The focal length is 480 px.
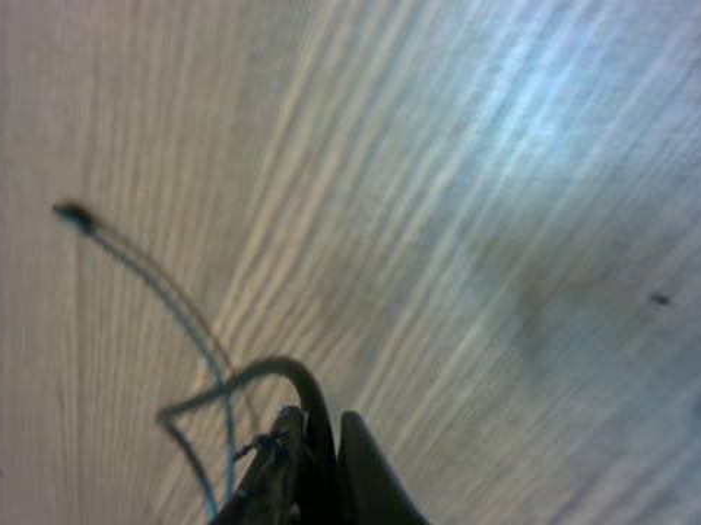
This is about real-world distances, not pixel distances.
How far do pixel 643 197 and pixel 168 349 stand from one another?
9.53 inches

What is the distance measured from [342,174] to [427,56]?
0.051 meters

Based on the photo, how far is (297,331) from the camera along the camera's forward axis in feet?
0.705

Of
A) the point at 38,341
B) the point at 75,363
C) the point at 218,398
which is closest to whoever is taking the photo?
the point at 218,398

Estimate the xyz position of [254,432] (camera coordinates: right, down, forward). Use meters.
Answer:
(-0.051, 0.091, 0.252)

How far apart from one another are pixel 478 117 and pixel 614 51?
0.127ft

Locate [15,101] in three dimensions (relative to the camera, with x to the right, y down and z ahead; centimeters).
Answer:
(-20.8, -10.0, 28.3)

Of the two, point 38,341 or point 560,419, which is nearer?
point 560,419

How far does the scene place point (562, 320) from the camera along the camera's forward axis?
0.154 m

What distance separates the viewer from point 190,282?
244 mm

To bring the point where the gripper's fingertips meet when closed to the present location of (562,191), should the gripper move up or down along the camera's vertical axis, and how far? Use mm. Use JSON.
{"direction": "up", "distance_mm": 55}

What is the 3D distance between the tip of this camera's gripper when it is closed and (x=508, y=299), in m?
0.090

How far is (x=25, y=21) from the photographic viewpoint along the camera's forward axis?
10.02 inches

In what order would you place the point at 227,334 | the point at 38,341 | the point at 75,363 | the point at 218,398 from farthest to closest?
the point at 38,341
the point at 75,363
the point at 218,398
the point at 227,334

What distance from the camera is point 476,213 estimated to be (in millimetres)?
158

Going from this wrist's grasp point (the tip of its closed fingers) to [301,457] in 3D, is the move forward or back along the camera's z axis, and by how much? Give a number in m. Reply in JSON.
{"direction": "back", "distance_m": 0.024}

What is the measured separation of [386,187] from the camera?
17.2 cm

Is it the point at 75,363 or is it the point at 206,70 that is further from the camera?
the point at 75,363

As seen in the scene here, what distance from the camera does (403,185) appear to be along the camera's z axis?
16.8 cm

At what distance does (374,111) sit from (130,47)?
13.3cm

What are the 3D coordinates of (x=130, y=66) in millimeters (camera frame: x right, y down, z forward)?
(-105, -94, 222)

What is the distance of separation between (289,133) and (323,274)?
0.059 meters

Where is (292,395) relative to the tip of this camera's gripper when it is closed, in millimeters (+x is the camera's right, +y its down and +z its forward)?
(-24, 30, 134)

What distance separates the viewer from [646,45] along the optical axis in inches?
4.85

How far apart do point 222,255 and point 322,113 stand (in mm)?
88

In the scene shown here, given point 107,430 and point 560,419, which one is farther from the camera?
point 107,430

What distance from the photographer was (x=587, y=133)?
0.444 feet
